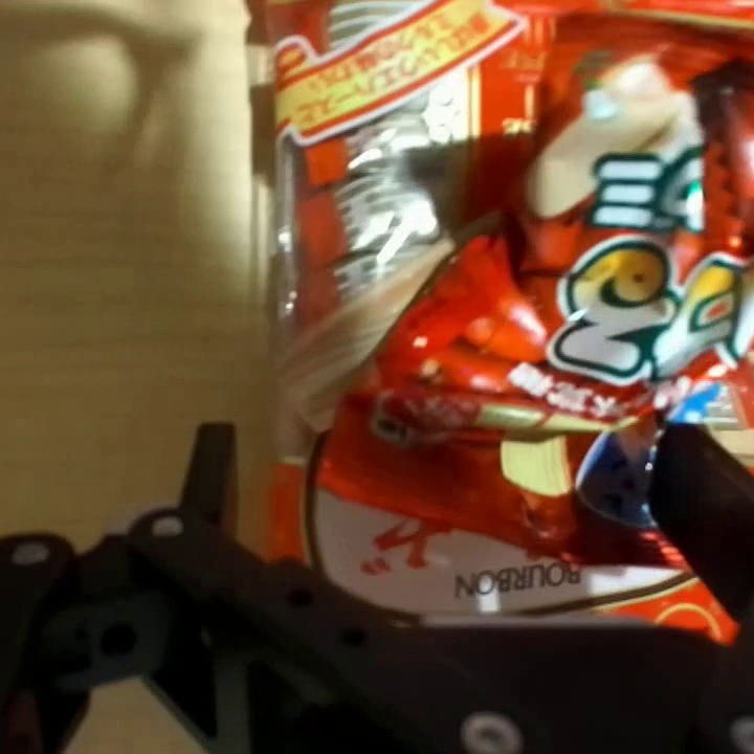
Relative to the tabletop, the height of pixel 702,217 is 6.8 cm.
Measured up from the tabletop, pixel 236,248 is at 0.0 cm.
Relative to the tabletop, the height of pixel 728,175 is 7.1 cm.
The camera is 20.5 cm above the tabletop.
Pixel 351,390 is 3.1 cm above the tabletop.
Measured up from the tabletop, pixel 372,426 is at 3.3 cm.
